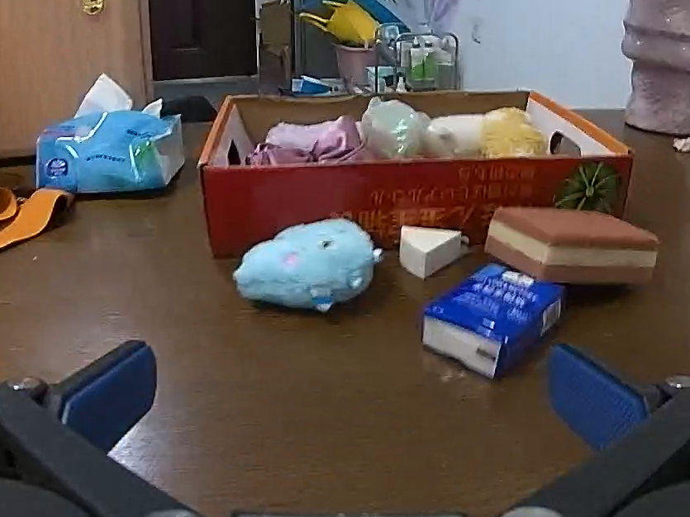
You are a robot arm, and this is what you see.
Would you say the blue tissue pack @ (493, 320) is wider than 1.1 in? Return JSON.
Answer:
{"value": true}
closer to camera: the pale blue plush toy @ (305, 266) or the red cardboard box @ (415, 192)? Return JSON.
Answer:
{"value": "pale blue plush toy"}
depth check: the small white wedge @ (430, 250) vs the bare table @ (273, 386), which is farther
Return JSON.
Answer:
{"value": "small white wedge"}
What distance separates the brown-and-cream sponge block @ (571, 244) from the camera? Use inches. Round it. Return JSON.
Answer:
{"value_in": 14}
